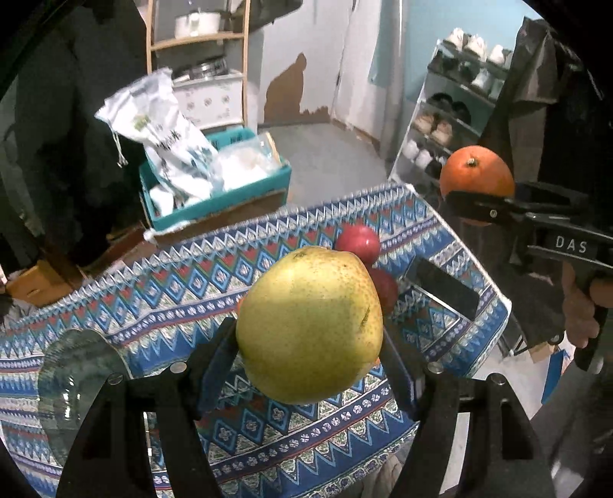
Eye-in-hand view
The depth of the point at (255, 297) is 9.4 cm.
A string stretched from the point at (336, 428) to the point at (255, 297) would measure 23.5 cm.
The depth of the point at (378, 156) is 144.5 cm.
In camera coordinates, the point at (135, 233) has a depth of 62.2 cm.
The depth of the point at (315, 251) is 9.9 cm.
The straight-line distance between the point at (378, 156) and the point at (427, 195) is 52.0 cm.
distance from the point at (135, 233) to the point at (315, 251) is roughly 77.1 cm
